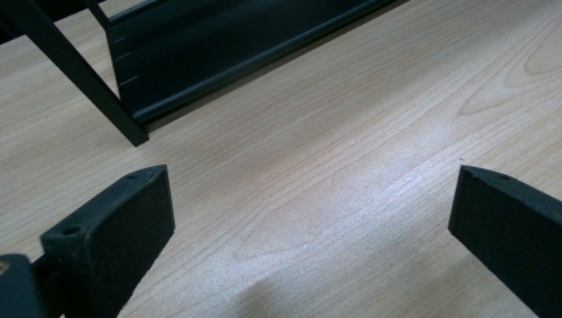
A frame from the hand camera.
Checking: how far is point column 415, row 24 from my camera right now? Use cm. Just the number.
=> 24.0
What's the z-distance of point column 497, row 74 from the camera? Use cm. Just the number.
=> 18.9
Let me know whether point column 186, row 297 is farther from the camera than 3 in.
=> yes
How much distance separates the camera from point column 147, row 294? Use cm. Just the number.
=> 15.1
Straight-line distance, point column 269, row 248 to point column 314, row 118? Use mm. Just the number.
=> 94
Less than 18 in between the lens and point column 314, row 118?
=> yes
